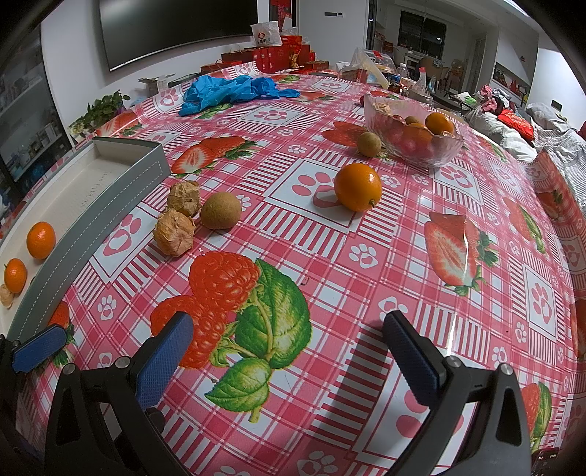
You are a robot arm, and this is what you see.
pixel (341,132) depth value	23.9 centimeters
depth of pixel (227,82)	32.0 centimeters
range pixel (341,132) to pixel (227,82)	25.5 centimeters
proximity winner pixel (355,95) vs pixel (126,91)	pixel (355,95)
